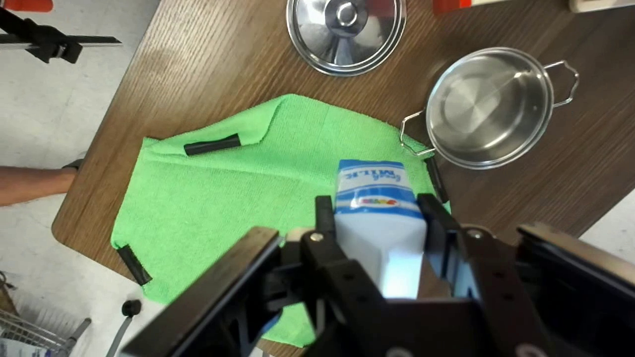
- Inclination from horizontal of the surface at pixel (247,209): 0°
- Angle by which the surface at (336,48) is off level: 2°
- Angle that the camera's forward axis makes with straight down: 21°
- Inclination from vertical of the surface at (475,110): 88°
